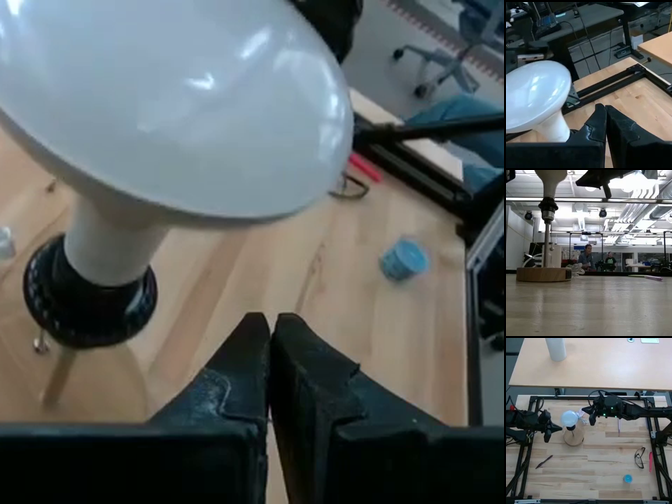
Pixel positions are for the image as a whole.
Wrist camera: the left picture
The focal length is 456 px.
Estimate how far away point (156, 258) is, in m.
0.454
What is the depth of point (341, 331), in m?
0.501
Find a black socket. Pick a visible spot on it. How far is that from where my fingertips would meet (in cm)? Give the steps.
Where the fingertips would meet: pixel (272, 335), depth ≈ 11.0 cm
Black socket: pixel (90, 286), depth ≈ 16.8 cm
Forward = object depth − fingertip depth = 16.8 − 11.0 = 5.8 cm
Right of the fingertips ≈ -6.2 cm
Down from the fingertips ≈ -0.8 cm
Straight-line distance = √(forward² + right² + down²) = √(5.8² + (-6.2)² + (-0.8)²) = 8.5 cm
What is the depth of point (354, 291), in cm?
54.3
